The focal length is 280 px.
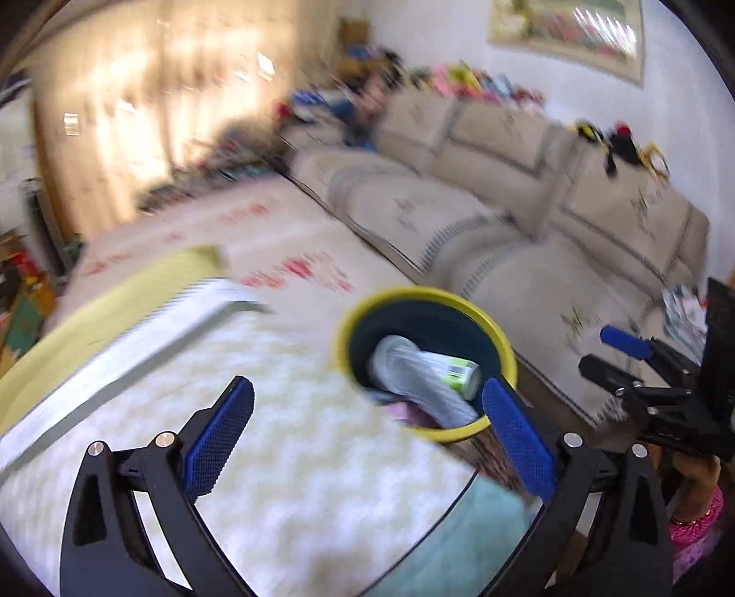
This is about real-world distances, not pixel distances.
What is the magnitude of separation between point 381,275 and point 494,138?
0.969m

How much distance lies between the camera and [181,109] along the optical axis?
1679mm

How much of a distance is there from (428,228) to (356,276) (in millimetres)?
382

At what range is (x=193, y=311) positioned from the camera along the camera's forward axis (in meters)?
0.286

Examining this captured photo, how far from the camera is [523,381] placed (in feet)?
2.521

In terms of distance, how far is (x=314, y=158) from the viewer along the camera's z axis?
166.7cm

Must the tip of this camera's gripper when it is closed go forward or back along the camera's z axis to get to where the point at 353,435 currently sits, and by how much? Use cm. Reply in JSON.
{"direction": "forward", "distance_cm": 8.6}

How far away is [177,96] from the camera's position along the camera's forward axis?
1.561 m

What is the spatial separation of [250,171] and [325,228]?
1186 mm

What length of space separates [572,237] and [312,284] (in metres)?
1.155

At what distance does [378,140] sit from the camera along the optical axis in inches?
73.53

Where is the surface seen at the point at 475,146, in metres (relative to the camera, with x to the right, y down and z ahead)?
(0.610, -0.866, 1.307)

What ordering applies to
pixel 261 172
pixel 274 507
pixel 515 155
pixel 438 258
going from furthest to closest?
pixel 261 172 > pixel 515 155 > pixel 438 258 > pixel 274 507

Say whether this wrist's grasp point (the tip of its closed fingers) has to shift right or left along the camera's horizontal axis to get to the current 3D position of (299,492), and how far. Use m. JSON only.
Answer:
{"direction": "left", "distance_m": 0.050}

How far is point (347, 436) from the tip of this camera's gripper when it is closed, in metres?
0.114

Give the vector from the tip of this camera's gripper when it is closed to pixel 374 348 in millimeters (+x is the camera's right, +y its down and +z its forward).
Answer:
(15, 36, 306)

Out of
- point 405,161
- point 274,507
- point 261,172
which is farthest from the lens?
point 261,172

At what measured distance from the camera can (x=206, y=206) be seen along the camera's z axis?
1756 millimetres

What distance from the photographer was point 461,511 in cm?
16.9

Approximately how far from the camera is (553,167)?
1010 mm

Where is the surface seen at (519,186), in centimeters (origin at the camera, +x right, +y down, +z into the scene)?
(75.3, -56.8, 115.0)

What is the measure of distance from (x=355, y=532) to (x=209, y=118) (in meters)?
2.908

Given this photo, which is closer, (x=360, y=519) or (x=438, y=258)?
(x=360, y=519)

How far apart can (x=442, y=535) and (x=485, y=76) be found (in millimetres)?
2032

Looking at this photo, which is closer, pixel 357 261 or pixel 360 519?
pixel 360 519

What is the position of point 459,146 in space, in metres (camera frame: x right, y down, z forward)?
(0.544, -0.905, 1.391)

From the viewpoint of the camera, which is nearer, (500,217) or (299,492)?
(299,492)
